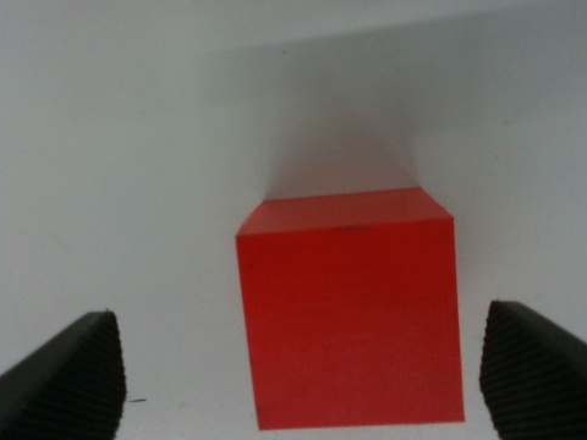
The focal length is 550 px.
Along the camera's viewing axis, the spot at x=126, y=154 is 6.7 in out.
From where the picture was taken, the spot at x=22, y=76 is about 6.6 in away.
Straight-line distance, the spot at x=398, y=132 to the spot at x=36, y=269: 4.7 in.
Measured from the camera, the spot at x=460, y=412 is 5.1 in away.
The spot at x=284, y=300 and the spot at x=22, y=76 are 4.3 in apart.
